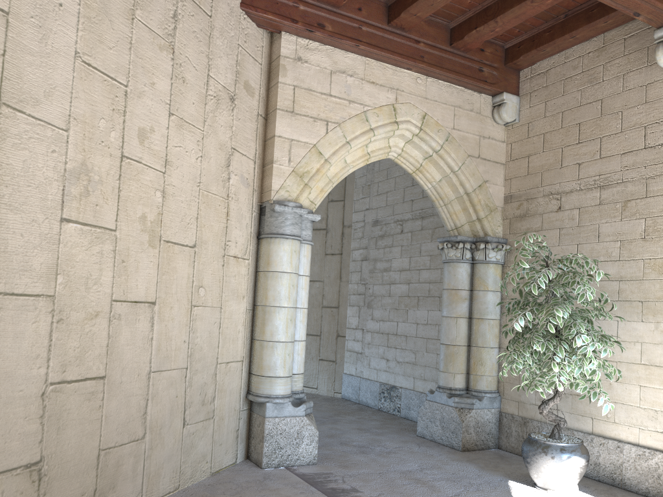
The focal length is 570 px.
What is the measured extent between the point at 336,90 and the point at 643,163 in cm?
214

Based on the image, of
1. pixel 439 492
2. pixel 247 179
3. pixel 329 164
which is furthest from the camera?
pixel 329 164

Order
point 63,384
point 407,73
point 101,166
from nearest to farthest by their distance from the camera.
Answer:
point 63,384 → point 101,166 → point 407,73

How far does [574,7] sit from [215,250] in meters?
3.11

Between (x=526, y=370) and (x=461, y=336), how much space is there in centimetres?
129

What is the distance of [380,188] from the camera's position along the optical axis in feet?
21.7

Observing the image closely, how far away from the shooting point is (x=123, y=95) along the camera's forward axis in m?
2.66

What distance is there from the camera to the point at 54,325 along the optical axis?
232cm

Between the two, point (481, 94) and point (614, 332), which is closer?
point (614, 332)

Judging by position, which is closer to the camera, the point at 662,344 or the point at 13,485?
the point at 13,485

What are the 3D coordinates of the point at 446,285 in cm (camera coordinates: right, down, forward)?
(97, 8, 485)

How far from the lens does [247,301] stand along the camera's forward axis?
152 inches

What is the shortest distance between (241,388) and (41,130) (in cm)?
214

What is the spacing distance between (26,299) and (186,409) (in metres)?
1.28

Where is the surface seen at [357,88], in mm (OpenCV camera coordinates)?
(192, -1367, 4209)

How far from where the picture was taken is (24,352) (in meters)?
2.19

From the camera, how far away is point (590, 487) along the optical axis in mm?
3728

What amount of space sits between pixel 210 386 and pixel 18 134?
1839mm

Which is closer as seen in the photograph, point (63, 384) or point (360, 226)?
point (63, 384)

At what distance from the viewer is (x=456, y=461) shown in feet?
13.8

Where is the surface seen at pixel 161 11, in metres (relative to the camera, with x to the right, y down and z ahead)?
(-0.86, -1.33, 2.91)

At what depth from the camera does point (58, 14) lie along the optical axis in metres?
2.29

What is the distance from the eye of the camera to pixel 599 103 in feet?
13.6
